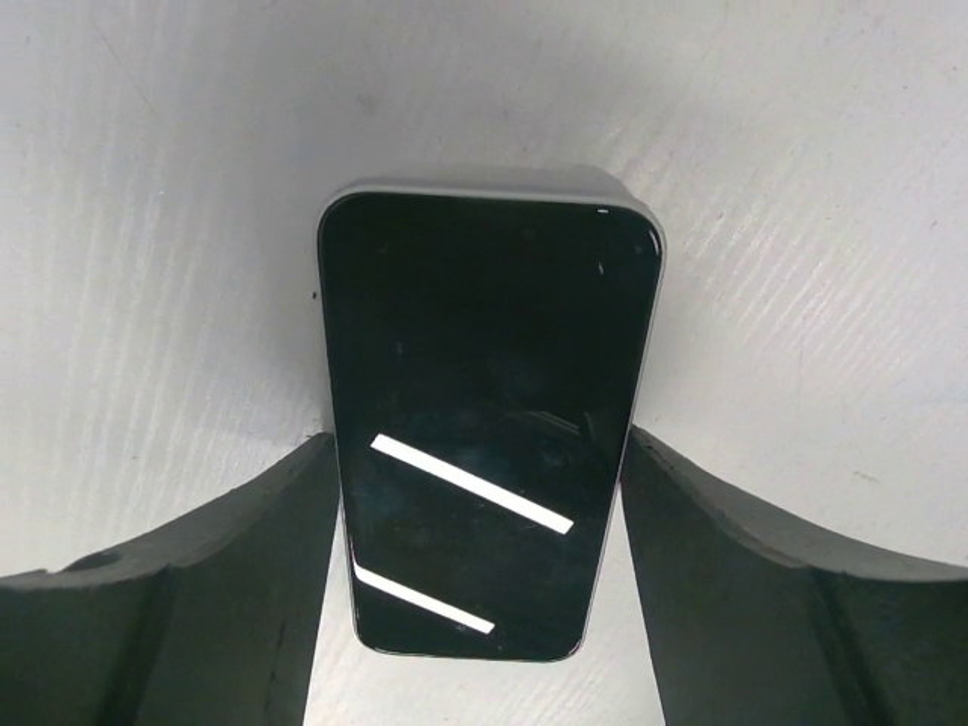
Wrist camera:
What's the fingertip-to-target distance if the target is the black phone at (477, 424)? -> approx. 0.6in
